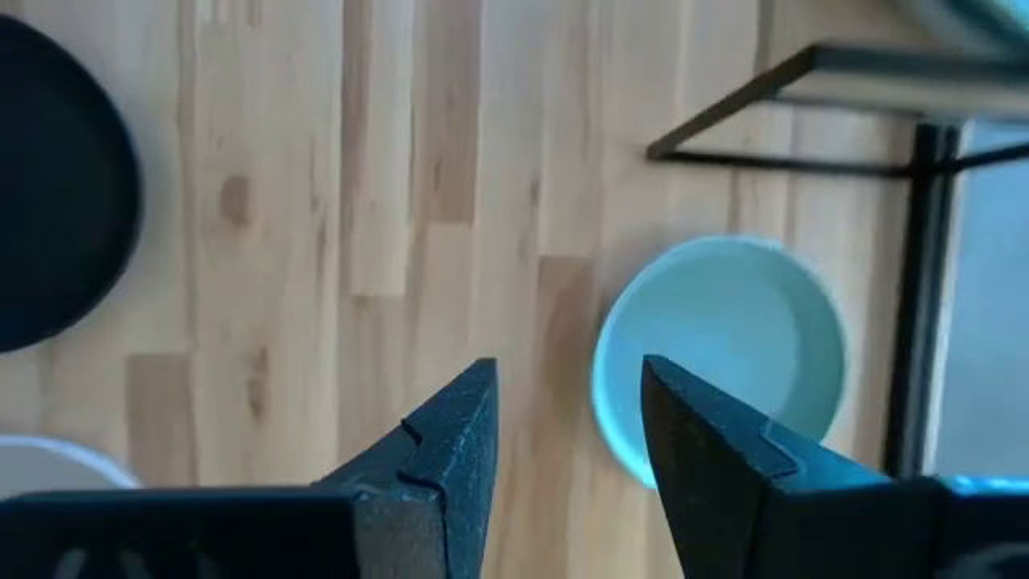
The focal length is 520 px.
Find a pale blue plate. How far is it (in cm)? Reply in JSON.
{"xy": [724, 307], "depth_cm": 37.6}
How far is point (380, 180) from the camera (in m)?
0.340
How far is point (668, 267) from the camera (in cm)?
36.4
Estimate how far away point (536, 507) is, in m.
0.373
